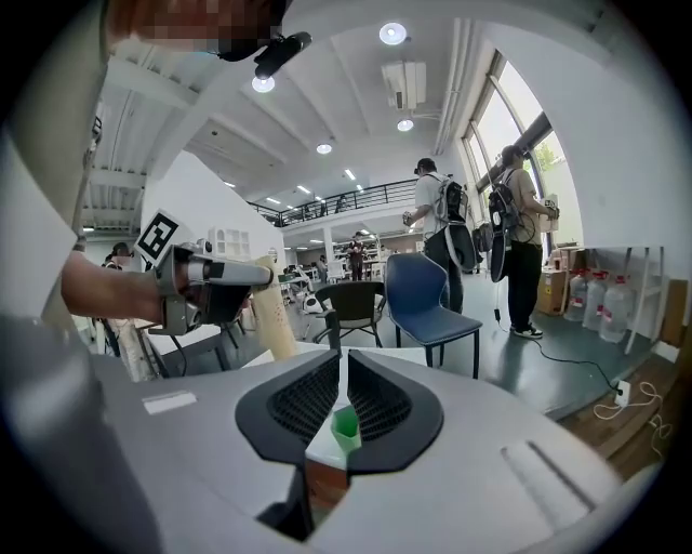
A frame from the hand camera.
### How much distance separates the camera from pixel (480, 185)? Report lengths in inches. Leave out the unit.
131.3

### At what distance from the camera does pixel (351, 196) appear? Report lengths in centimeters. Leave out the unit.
607.2

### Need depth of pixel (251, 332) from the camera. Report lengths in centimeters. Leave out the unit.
202.8

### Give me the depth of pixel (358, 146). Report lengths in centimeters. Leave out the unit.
515.5

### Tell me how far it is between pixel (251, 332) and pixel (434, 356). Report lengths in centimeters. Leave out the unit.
222.2

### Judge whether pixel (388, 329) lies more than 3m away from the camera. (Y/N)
N.

